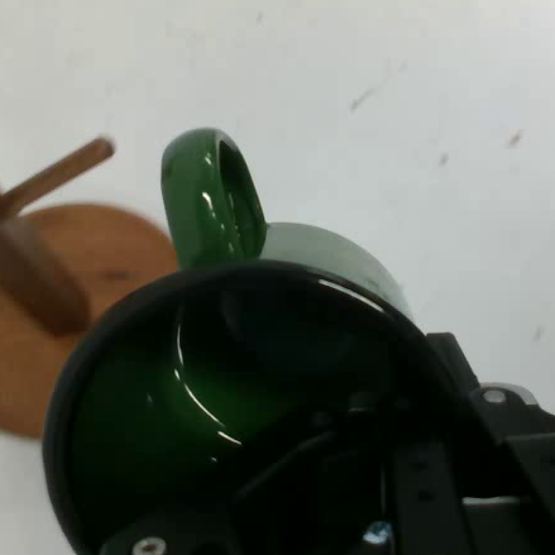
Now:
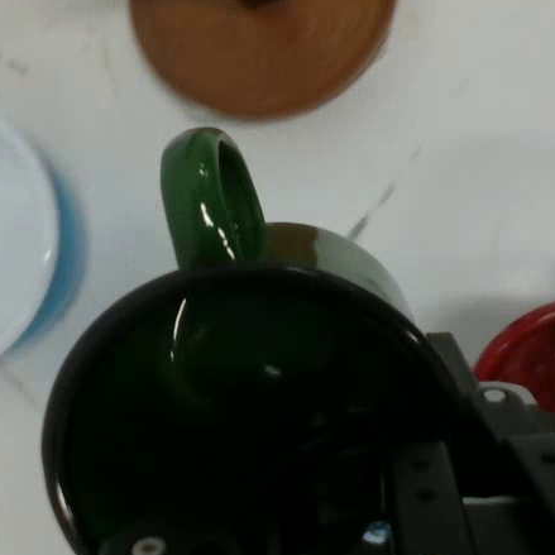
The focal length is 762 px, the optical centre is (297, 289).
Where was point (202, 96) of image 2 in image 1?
out of view
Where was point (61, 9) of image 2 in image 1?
out of view
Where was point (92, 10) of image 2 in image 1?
out of view
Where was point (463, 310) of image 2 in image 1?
out of view
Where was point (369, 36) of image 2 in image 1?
hidden
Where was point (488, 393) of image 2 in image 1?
on the gripper
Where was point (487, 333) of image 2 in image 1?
out of view
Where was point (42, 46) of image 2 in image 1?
out of view
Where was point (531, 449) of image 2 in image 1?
on the gripper
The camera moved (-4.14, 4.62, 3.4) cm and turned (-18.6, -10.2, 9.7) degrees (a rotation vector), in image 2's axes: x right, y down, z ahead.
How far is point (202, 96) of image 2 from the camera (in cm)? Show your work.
Match in image 1: out of view, so can't triangulate
Estimated depth ~ 40.7 cm
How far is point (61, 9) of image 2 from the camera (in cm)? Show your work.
Match in image 1: out of view, so can't triangulate
Estimated depth ~ 43.8 cm
